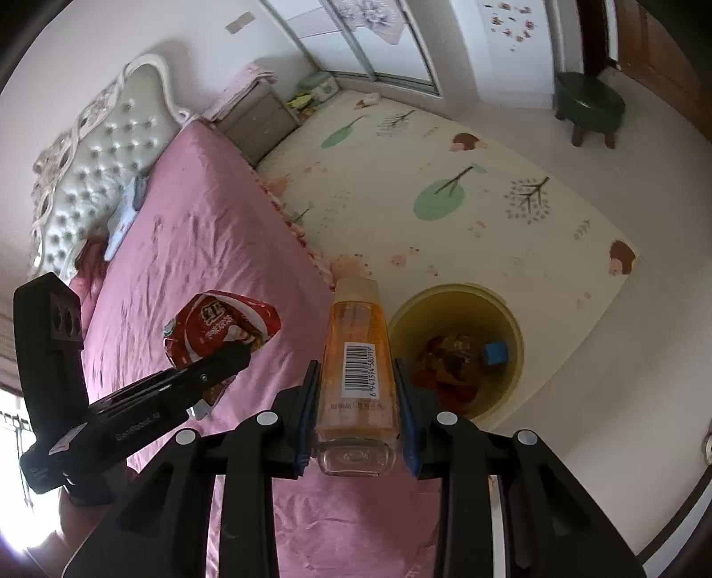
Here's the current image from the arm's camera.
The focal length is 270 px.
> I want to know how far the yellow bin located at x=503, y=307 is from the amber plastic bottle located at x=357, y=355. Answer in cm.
46.1cm
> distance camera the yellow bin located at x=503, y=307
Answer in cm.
47.1cm
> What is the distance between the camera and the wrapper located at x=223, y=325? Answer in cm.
15.9cm
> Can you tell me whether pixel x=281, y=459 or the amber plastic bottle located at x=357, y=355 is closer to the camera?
Pixel x=281, y=459
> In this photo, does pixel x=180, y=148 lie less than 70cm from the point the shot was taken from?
No
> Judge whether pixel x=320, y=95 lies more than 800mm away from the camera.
Yes
